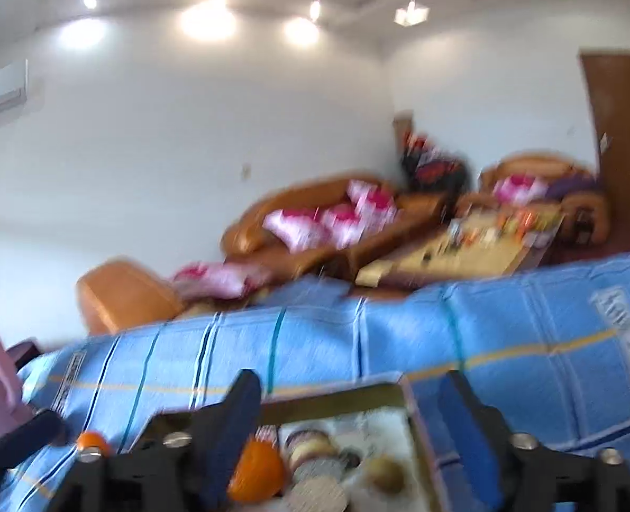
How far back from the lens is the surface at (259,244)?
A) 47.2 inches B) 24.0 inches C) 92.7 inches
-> C) 92.7 inches
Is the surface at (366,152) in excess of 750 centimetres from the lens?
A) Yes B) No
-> B) No
